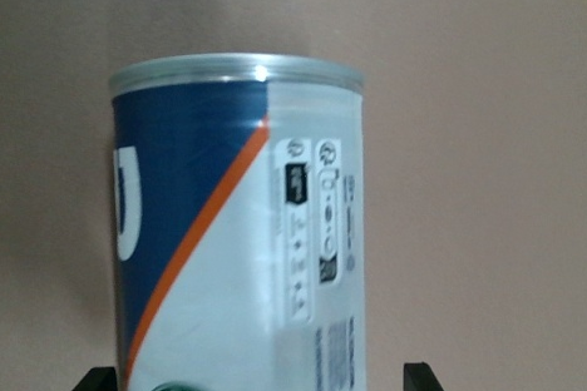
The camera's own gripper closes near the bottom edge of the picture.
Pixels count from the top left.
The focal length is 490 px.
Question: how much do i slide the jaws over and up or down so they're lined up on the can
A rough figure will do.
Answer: Left: 0.00 meters, up: 0.07 meters

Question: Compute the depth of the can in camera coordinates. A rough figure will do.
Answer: 0.12 meters

